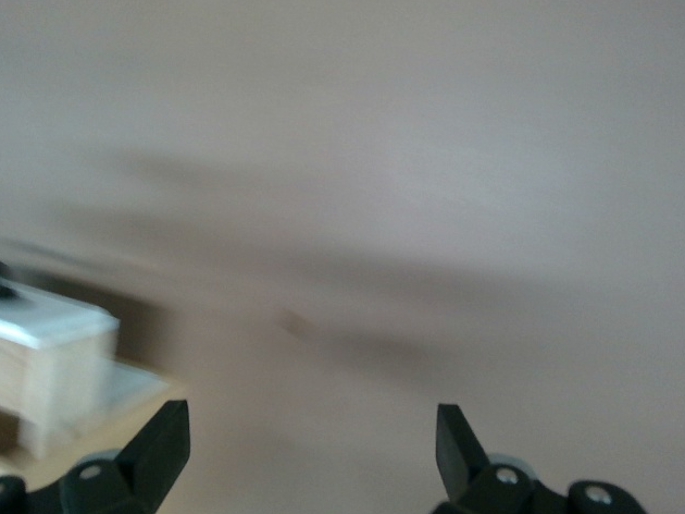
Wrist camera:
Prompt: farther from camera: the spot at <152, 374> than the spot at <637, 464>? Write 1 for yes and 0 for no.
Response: 1

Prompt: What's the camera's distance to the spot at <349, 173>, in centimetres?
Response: 43.9

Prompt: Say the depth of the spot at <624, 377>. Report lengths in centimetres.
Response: 39.0

